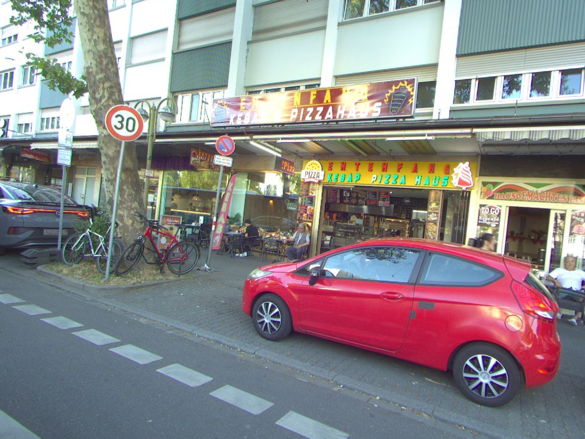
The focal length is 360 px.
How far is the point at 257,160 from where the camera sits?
12.4m

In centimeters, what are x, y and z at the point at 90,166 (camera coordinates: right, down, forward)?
(-975, -245, 1808)

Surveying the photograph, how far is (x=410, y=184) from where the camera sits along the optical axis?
9419mm

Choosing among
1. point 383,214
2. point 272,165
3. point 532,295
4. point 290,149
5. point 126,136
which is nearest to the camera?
point 532,295

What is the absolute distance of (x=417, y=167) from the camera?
9321mm

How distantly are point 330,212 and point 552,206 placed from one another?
1042 centimetres

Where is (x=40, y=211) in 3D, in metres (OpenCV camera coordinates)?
(-5.41, -0.16, 8.07)

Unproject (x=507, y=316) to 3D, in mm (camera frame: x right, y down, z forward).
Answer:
(2031, 878, 3285)

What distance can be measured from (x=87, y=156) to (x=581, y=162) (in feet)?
58.7

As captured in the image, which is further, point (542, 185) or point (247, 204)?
point (247, 204)

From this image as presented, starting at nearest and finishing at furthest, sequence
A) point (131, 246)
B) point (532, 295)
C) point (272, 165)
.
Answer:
point (532, 295) < point (131, 246) < point (272, 165)

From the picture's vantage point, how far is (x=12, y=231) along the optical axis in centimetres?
783

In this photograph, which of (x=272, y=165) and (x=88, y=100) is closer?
(x=88, y=100)

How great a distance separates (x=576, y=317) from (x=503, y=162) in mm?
3569

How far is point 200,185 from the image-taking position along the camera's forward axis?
71.5 feet

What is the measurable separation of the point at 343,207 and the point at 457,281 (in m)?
12.4

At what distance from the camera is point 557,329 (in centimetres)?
330

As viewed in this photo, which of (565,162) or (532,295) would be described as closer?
(532,295)

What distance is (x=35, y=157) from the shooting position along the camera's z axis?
18.6m

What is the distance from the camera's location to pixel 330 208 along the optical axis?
17.5 m

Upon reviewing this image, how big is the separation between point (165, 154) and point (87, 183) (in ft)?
21.1

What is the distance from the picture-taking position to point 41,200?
833cm

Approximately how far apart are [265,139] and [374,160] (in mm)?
3091
